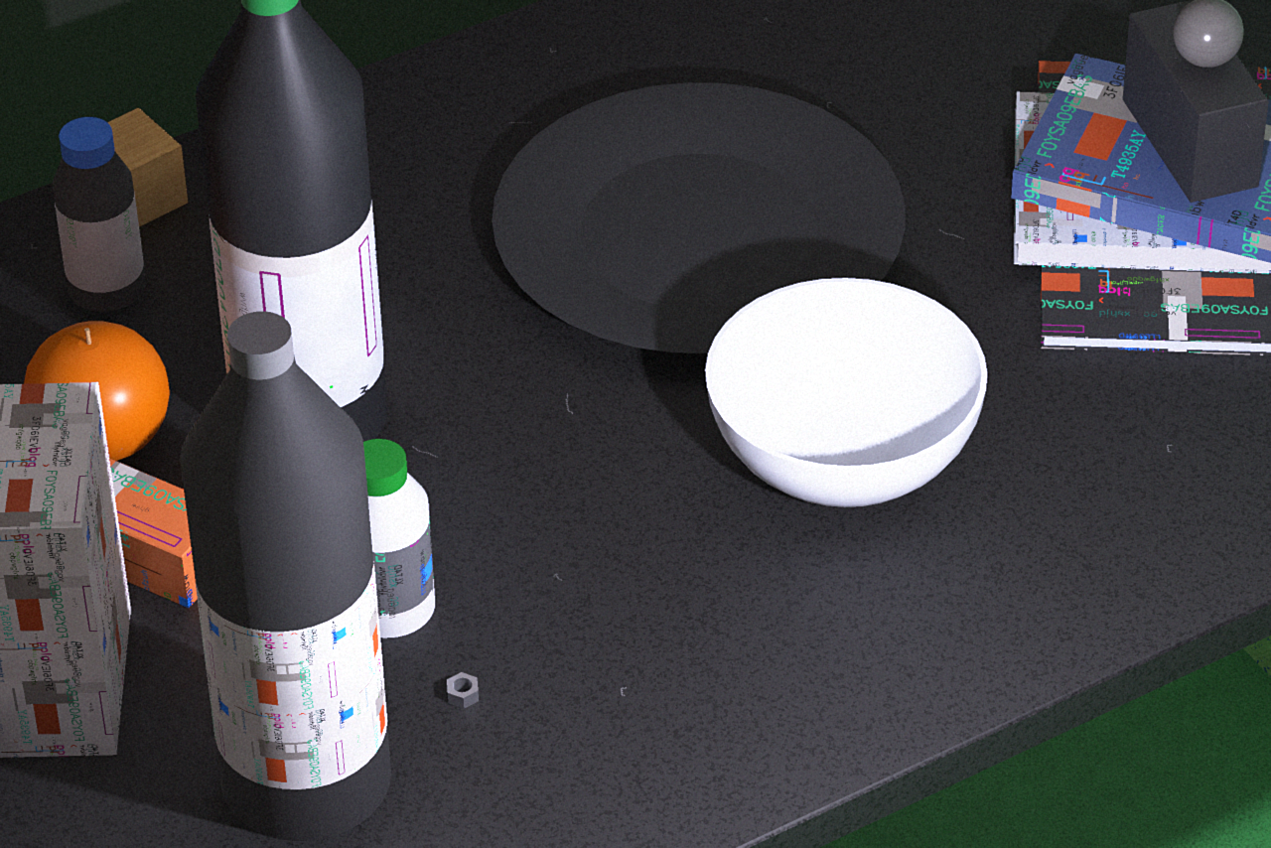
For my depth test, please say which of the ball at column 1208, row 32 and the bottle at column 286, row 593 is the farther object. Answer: The ball.
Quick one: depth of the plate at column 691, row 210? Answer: About 2.45 m.
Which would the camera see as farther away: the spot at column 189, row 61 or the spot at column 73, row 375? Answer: The spot at column 189, row 61.
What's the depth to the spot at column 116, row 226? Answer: About 2.36 m.
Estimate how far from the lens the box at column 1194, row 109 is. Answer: About 2.34 m.
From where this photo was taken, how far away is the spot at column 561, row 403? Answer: About 2.34 m.
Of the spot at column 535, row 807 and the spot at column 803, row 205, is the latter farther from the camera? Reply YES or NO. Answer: YES.
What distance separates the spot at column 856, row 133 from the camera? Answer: About 2.48 m.
